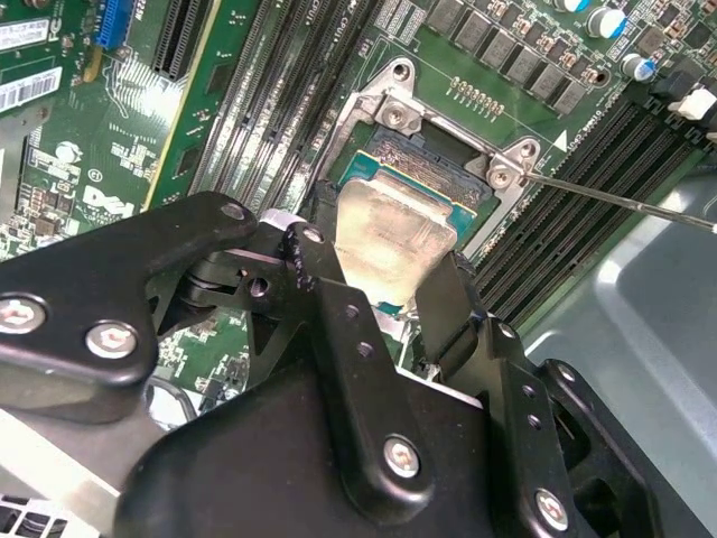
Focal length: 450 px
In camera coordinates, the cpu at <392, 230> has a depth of six inches.
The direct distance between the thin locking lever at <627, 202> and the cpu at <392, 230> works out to three inches.
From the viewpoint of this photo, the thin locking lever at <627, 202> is five inches away.
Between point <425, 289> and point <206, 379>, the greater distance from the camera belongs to point <206, 379>.
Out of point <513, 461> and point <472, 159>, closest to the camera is point <513, 461>.
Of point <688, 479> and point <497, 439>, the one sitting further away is point <688, 479>.
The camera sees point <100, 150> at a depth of six inches.
